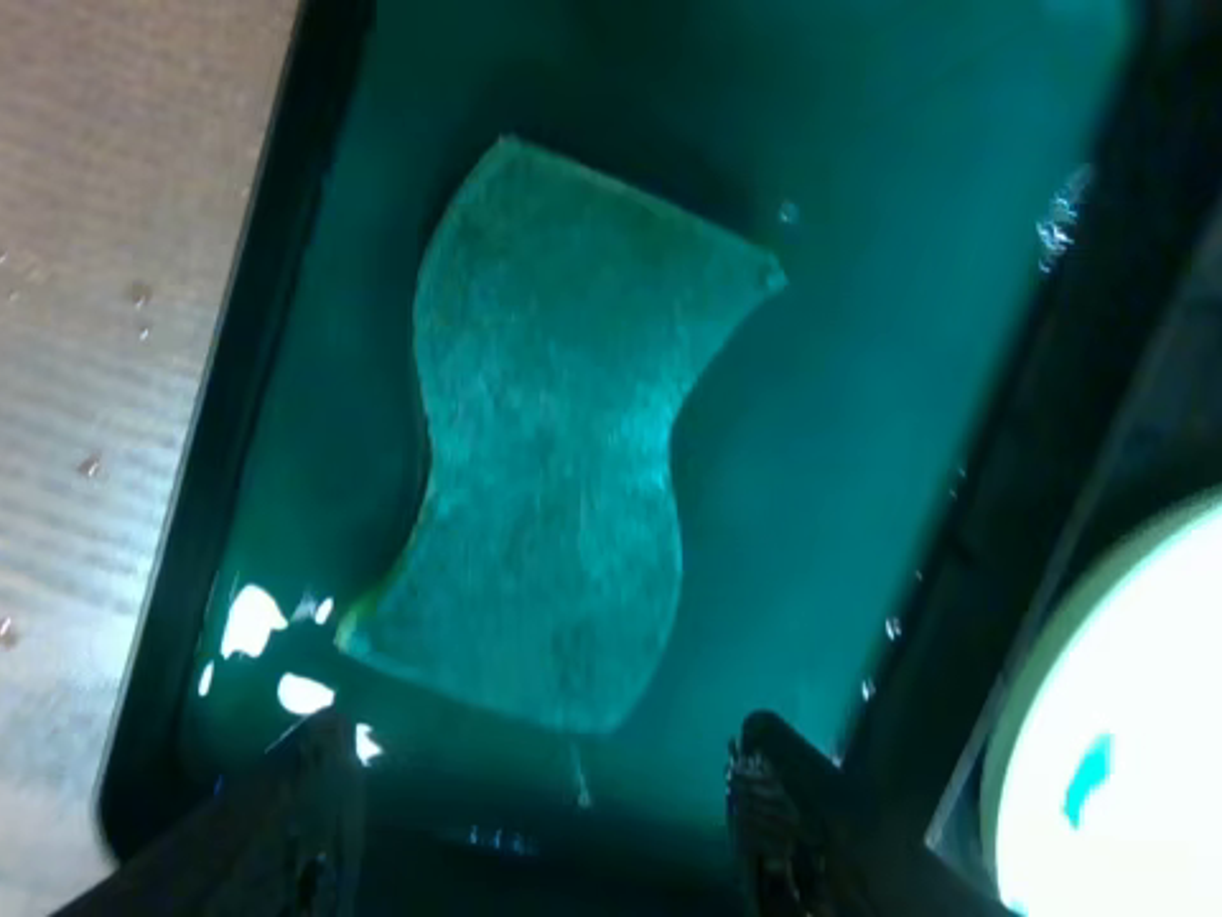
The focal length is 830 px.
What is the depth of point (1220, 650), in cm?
24.3
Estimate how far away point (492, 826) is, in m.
0.220
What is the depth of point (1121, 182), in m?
0.196
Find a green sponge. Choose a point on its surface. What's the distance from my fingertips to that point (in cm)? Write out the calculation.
Where the fingertips would meet: at (538, 752), depth ≈ 9.5 cm
Green sponge: at (586, 291), depth ≈ 16.6 cm
Forward = object depth - fingertip depth = 16.6 - 9.5 = 7.1 cm
Right of the fingertips ≈ 0.9 cm
Down from the fingertips ≈ -6.7 cm
Straight-line distance = √(forward² + right² + down²) = √(7.1² + 0.9² + (-6.7)²) = 9.8 cm
